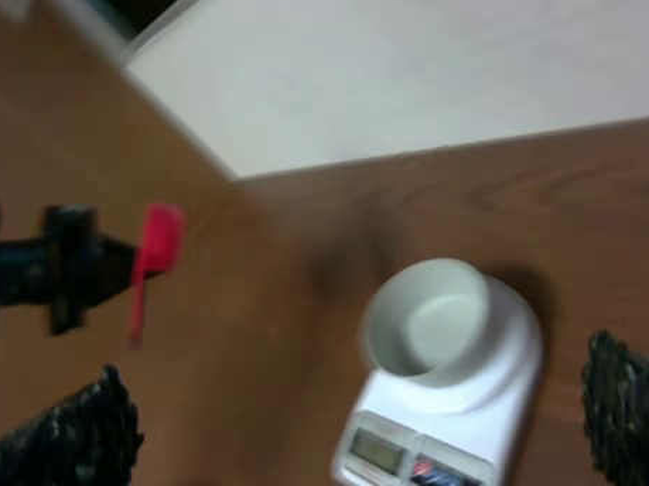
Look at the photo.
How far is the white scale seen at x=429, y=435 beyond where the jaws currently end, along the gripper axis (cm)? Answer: 21 cm.
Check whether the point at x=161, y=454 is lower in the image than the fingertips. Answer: Yes.
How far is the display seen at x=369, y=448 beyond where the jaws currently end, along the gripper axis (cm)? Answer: 23 cm.
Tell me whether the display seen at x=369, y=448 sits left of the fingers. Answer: No.
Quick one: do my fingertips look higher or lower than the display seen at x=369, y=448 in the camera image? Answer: Higher.
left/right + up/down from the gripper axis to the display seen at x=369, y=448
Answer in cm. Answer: Right 2 cm, then down 29 cm.
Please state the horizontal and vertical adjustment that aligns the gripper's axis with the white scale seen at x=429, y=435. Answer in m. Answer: Right 0.07 m, then down 0.25 m.
